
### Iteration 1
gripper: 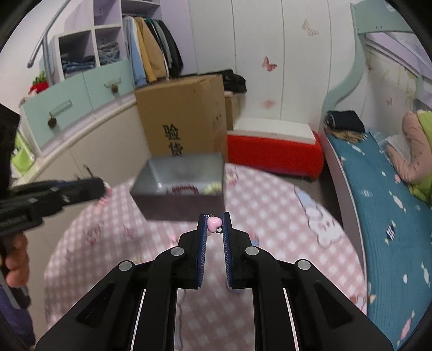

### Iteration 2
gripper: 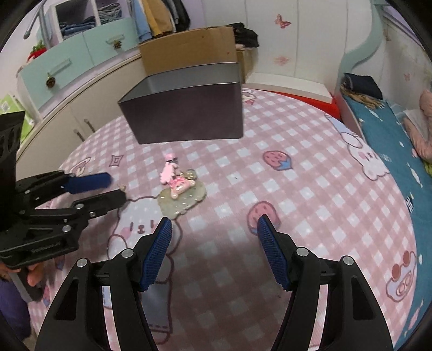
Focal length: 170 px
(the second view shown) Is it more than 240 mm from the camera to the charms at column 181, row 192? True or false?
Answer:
false
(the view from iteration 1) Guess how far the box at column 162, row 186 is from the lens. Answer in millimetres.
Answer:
337

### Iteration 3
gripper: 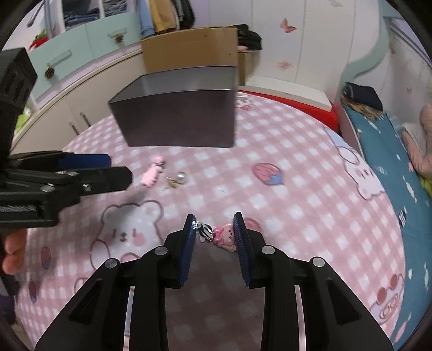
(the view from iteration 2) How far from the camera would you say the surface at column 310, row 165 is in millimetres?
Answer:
151
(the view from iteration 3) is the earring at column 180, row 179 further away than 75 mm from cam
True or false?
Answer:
true

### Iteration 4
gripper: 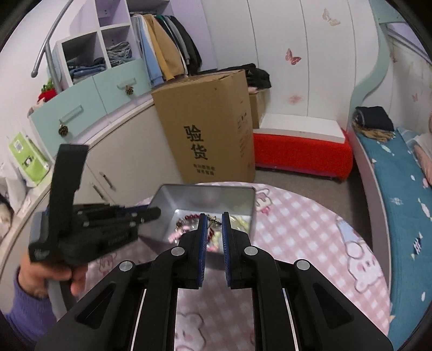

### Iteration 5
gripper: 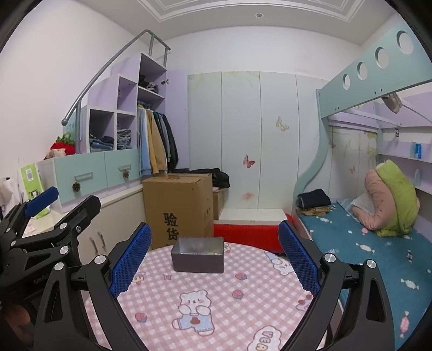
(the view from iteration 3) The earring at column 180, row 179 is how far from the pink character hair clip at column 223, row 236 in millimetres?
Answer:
71
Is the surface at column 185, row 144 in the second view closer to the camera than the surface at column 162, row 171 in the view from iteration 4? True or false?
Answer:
true
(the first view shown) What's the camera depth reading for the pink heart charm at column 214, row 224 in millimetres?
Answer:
125
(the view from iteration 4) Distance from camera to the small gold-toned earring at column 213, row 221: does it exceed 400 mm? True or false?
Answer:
false
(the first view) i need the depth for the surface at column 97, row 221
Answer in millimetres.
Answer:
278
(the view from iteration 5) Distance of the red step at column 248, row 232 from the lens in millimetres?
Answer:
1417
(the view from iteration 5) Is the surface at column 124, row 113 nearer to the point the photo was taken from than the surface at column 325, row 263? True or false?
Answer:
false
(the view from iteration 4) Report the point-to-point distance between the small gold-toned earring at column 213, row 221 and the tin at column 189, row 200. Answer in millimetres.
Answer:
52
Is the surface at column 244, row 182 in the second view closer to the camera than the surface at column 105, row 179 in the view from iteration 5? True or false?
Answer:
true
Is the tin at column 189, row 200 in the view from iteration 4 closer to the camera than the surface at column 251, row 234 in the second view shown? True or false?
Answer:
false
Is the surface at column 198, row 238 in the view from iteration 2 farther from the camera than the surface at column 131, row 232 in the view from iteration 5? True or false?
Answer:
false
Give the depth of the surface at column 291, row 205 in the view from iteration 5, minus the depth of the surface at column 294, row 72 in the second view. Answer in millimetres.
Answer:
588
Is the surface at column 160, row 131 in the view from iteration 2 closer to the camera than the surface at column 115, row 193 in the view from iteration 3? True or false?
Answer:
false
